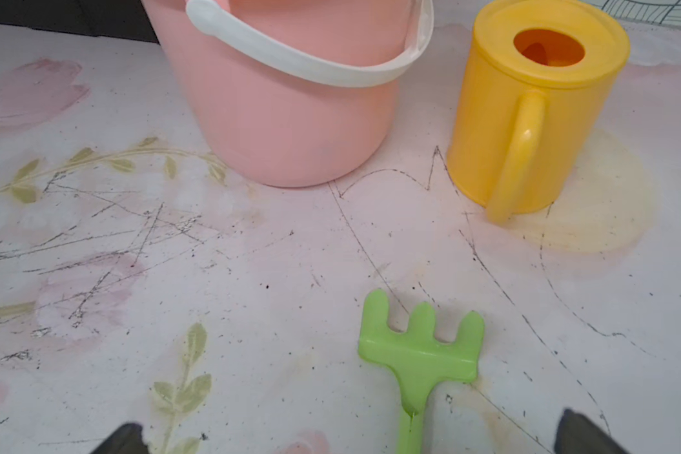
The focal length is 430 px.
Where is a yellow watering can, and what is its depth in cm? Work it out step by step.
Location: (549, 50)
Edge pixels: (470, 50), (598, 114)
Apparent span = sqrt((598 - 470)**2 + (114 - 50)**2) = 143 px
Actual span ~ 8.9 cm
Distance from the camera = focal length * actual span / apparent span = 430 * 8.9 / 143 = 26.8 cm
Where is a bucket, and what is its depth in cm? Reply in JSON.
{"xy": [291, 37], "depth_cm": 23.0}
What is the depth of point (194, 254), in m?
0.322
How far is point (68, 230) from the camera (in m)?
0.337
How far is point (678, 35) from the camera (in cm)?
48.5
